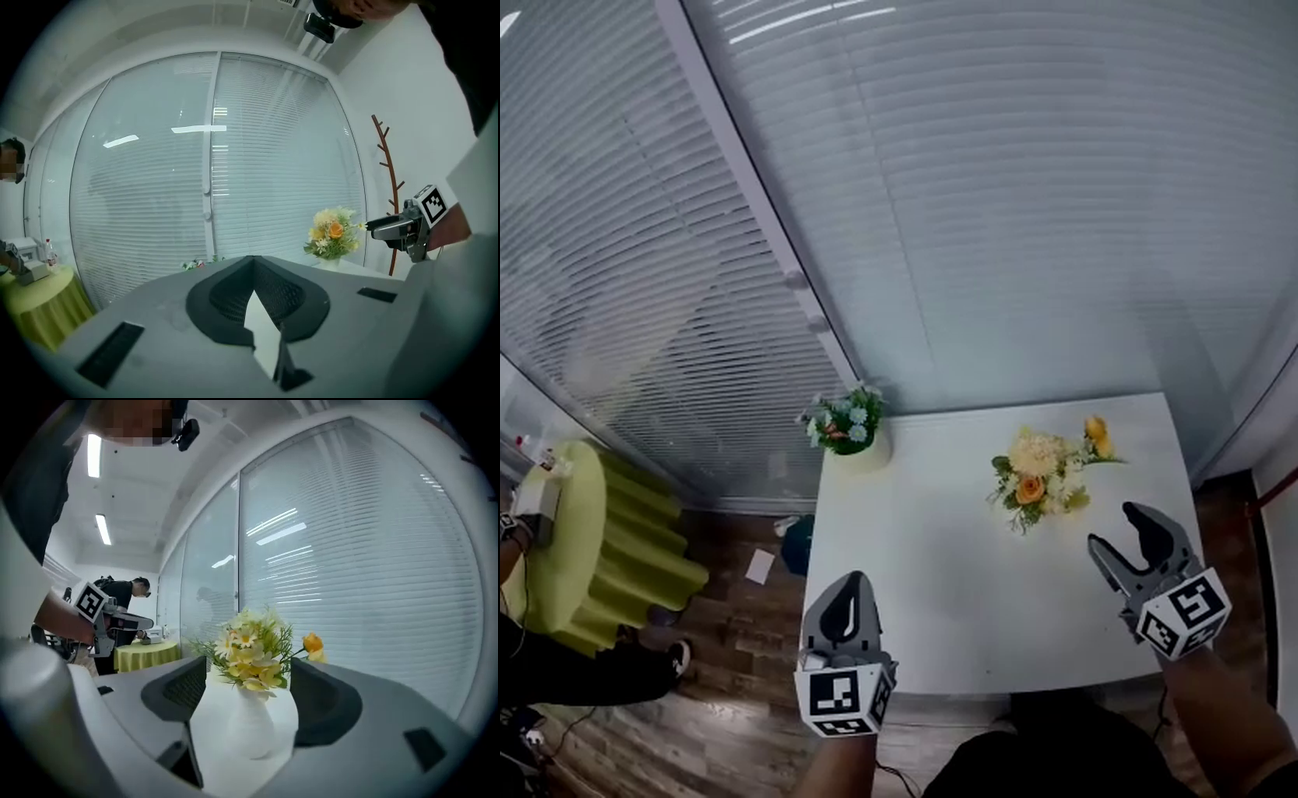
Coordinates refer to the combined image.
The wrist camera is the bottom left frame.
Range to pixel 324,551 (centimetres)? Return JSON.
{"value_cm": 32.1}
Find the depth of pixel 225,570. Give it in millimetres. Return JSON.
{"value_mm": 686}
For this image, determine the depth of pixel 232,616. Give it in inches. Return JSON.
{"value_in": 24.5}
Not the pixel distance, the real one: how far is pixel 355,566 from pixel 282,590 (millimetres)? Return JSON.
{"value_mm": 249}
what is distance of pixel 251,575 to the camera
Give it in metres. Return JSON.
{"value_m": 0.544}
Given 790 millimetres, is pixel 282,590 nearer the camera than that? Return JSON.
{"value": true}
